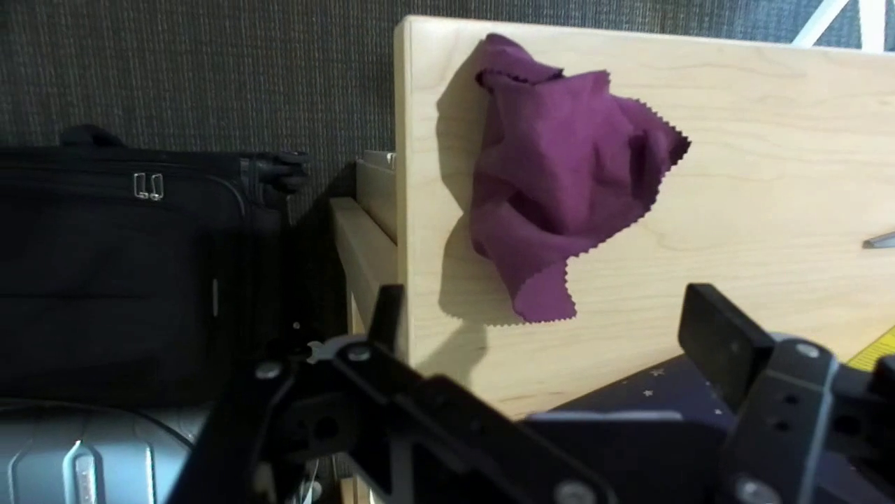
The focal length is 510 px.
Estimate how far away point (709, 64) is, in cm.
25.6
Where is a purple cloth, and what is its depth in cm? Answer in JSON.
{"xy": [582, 149], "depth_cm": 20.2}
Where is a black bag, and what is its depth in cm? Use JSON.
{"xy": [141, 254], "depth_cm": 66.9}
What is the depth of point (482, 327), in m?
0.249
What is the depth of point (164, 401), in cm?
73.2
